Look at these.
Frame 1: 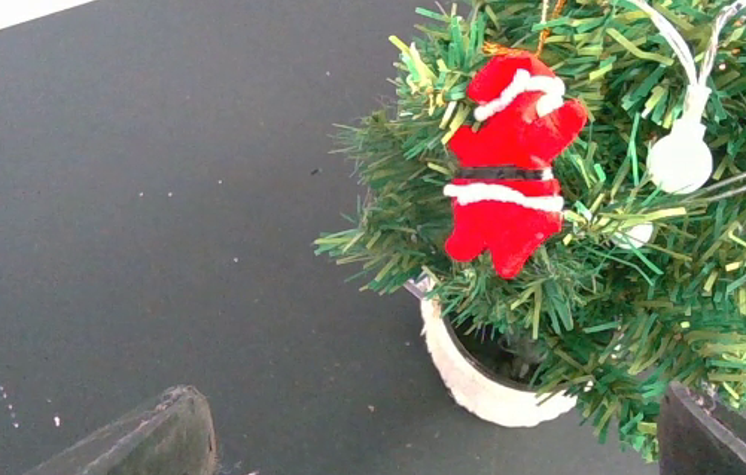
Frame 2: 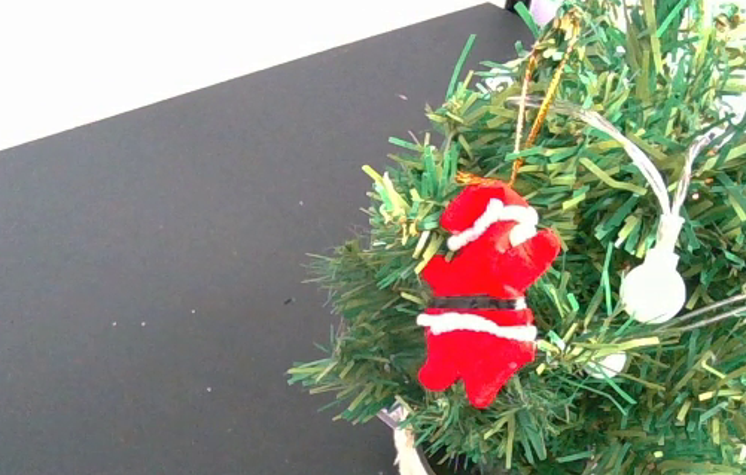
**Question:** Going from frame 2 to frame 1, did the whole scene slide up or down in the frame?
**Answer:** up

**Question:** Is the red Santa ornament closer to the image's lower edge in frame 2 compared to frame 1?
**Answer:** yes

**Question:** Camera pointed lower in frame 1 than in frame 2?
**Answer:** yes

